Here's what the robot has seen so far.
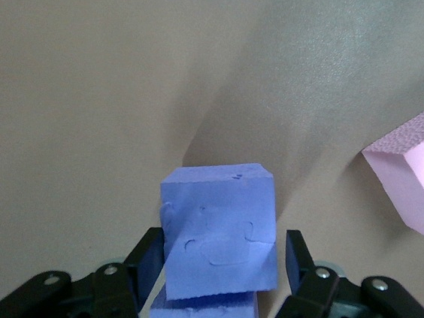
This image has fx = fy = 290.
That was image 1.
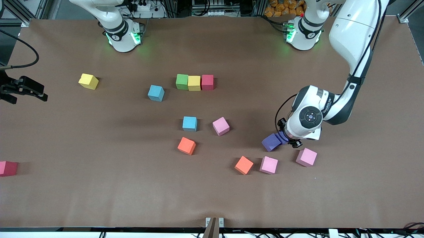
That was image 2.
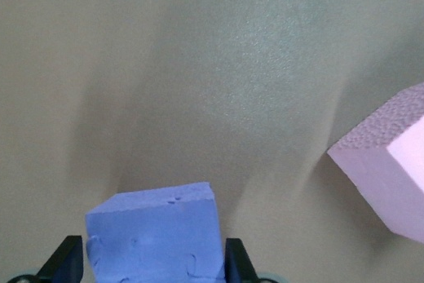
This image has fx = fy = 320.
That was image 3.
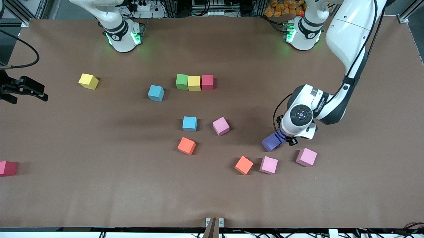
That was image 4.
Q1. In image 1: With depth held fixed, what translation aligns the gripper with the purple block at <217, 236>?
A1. Left: 0.003 meters, up: 0.014 meters.

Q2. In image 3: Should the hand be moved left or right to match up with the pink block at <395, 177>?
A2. Right.

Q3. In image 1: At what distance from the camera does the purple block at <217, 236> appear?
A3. 0.149 meters.

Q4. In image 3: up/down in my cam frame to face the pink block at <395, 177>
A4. Up.

